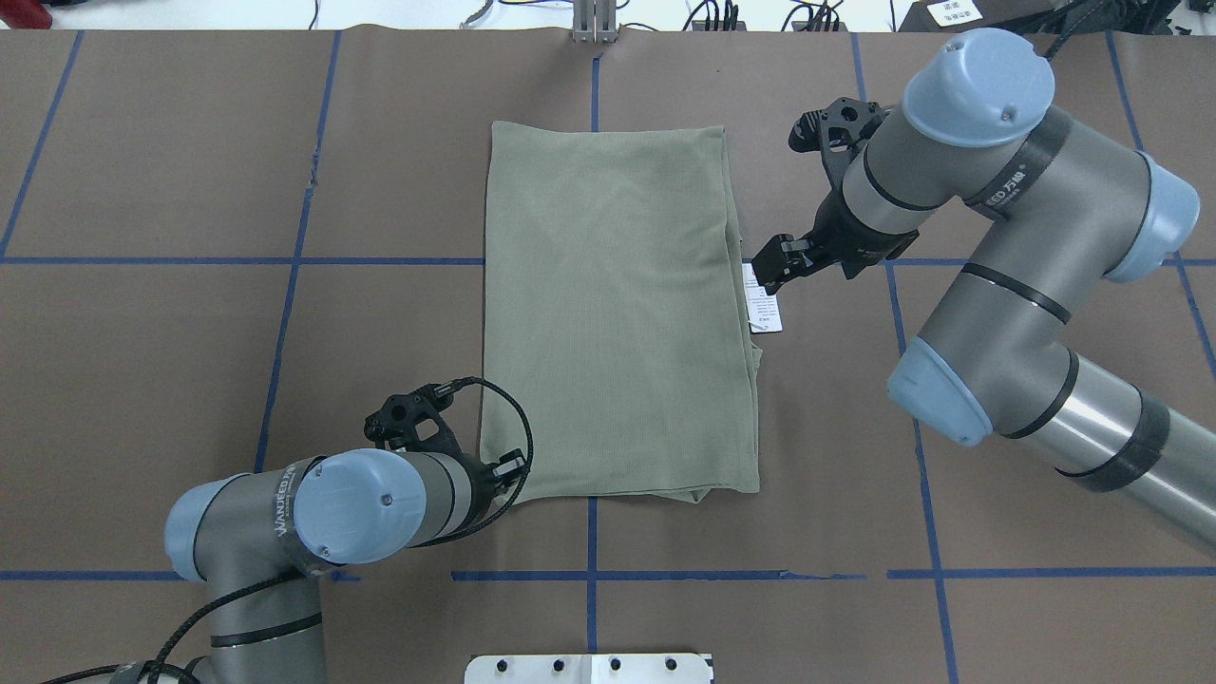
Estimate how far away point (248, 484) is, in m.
0.495
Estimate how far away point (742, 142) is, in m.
0.973
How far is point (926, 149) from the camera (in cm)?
43.9
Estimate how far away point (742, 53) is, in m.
1.031
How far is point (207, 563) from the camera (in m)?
0.476
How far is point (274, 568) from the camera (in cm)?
47.4
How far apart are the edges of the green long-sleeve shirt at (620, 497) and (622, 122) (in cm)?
54.2
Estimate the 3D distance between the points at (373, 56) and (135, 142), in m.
0.361
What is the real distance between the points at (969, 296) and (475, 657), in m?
0.603
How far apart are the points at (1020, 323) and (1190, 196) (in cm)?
12.4
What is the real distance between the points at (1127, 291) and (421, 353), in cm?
94.1
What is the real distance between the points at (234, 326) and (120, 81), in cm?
47.0
